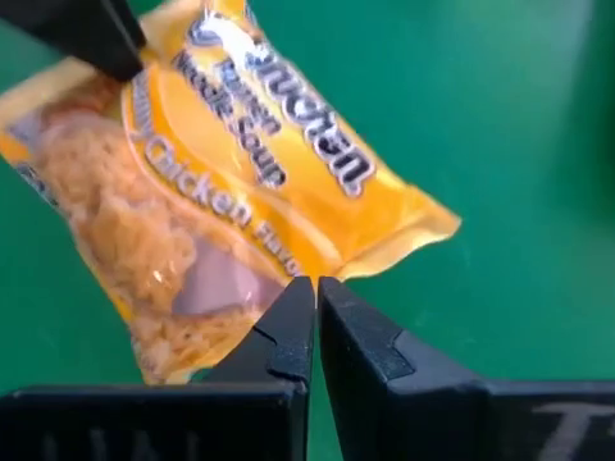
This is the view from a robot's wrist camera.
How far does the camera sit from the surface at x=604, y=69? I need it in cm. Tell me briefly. I'd say 20.1 centimetres.
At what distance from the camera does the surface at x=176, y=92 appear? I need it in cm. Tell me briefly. Approximately 13.8 centimetres.
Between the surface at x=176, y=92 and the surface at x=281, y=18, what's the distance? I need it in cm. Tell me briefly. ~7.8 centimetres
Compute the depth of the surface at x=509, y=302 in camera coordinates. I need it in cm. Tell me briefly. Approximately 18.5 centimetres.
